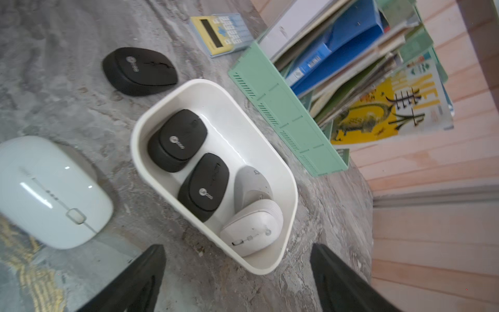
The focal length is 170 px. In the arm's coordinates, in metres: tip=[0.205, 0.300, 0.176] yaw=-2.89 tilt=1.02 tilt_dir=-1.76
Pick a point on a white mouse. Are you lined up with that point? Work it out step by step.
White mouse: pixel (253, 228)
Going straight down, the gripper lands at: (165, 242)
Gap right in the image ≈ 0.105 m
Gap up in the image ≈ 0.017 m
Image right, in the arm's axes = (cos(yaw), sin(yaw)) = (cos(-2.89), sin(-2.89)) = (-0.969, -0.249)
Image up, in the arm's axes = (-sin(yaw), cos(yaw)) = (0.249, -0.969)
Move = gap right × image right + gap up × image up = 0.105 × (-0.969, -0.249) + 0.017 × (0.249, -0.969) = (-0.098, -0.043) m
Target = tip + move = (0.205, 0.300) + (-0.098, -0.043) = (0.107, 0.257) m
Distance to move = √((-0.098)² + (-0.043)²) = 0.107 m
Lined up (within 0.02 m)? 0.107 ≥ 0.02, so no
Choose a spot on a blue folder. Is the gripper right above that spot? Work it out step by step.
Blue folder: pixel (357, 28)
Going straight down, the gripper lands at: (165, 242)
Gap right in the image ≈ 0.188 m
Gap up in the image ≈ 0.282 m
Image right, in the arm's axes = (cos(yaw), sin(yaw)) = (cos(-2.89), sin(-2.89)) = (-0.969, -0.249)
Image up, in the arm's axes = (-sin(yaw), cos(yaw)) = (0.249, -0.969)
Move = gap right × image right + gap up × image up = 0.188 × (-0.969, -0.249) + 0.282 × (0.249, -0.969) = (-0.112, -0.320) m
Target = tip + move = (0.205, 0.300) + (-0.112, -0.320) = (0.093, -0.020) m
Distance to move = √((-0.112)² + (-0.320)²) = 0.339 m
Lined up (within 0.02 m)? 0.339 ≥ 0.02, so no
